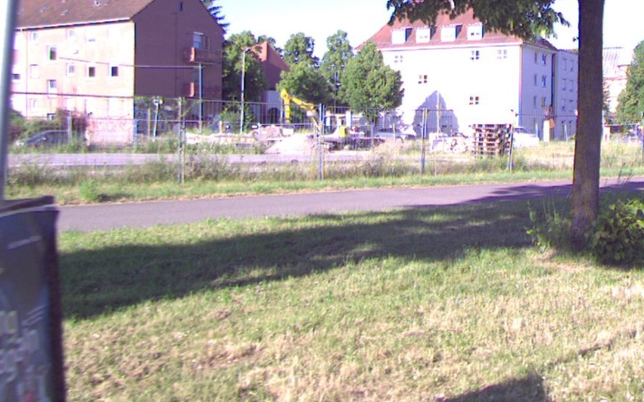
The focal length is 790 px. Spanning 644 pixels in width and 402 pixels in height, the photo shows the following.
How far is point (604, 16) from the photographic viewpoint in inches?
361

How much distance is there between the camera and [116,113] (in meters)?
63.9

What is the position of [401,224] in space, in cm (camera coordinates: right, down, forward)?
(119, 33, 1171)

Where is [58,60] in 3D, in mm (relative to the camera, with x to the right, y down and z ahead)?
(-21346, -11292, 68068)

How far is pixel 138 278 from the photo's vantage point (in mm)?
8208

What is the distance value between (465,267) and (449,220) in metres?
3.51

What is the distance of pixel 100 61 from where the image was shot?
64.8 m

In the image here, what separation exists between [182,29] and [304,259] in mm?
59804

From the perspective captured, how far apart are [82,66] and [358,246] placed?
60.5m

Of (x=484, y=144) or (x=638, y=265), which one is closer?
(x=638, y=265)

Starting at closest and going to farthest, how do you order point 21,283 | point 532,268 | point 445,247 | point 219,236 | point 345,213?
point 21,283, point 532,268, point 445,247, point 219,236, point 345,213

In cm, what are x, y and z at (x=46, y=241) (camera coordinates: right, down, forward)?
(-317, 43, 987)

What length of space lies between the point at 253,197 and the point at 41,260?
745 cm

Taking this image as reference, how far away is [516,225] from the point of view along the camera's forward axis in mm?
11549

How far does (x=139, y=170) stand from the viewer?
687 inches

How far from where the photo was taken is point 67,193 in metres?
15.4

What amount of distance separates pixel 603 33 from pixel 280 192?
9.07 m

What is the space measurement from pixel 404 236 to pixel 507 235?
1459 mm

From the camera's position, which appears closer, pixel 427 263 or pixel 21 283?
pixel 21 283

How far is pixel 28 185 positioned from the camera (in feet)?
52.6

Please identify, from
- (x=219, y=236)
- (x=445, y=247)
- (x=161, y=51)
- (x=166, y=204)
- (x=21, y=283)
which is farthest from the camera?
(x=161, y=51)

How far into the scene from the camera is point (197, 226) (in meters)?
11.1

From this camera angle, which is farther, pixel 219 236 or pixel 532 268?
pixel 219 236
